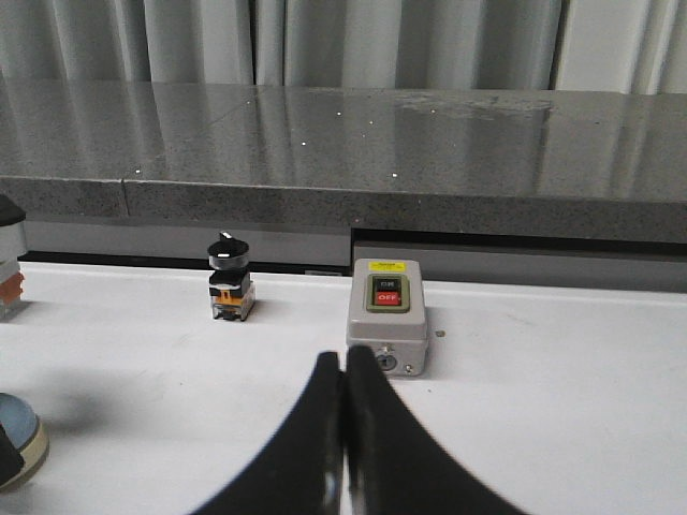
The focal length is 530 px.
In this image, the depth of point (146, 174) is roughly 53.2 centimeters.
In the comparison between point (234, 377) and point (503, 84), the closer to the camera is point (234, 377).
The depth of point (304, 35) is 105.8 centimeters.
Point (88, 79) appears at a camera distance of 113.9 centimeters.
